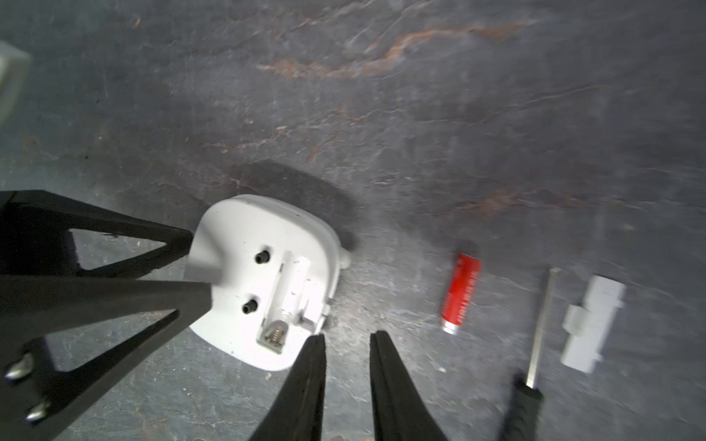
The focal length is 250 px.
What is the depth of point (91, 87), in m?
0.202
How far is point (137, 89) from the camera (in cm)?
19.6
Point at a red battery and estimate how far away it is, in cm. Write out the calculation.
Location: (460, 293)
Edges: (448, 332), (470, 256)
Size in pixels = √((470 - 448)² + (332 - 256)²) = 79 px
True size ≈ 4.8 cm
Distance = focal length × true size / size in pixels = 250 × 4.8 / 79 = 15.2 cm
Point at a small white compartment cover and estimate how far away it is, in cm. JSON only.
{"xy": [592, 324], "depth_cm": 15.6}
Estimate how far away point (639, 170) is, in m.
0.148
